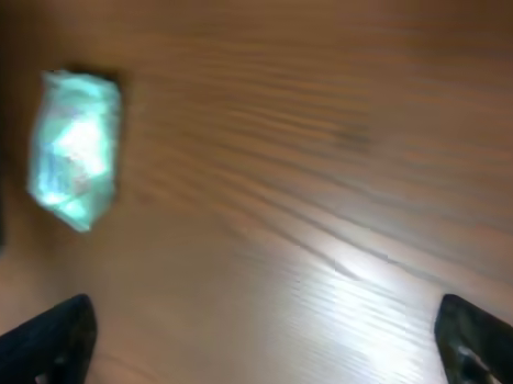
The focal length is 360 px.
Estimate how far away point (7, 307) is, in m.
0.509
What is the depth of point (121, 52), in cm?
28.8
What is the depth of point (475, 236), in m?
0.179
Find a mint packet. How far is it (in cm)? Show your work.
Position in the image: (75, 133)
Edge pixels: (68, 223), (80, 73)
Apparent size = √((80 - 68)² + (223 - 73)²) = 150 px
Physical size ≈ 13.3 cm
Depth = focal length × physical size / apparent size = 360 × 13.3 / 150 = 31.9 cm
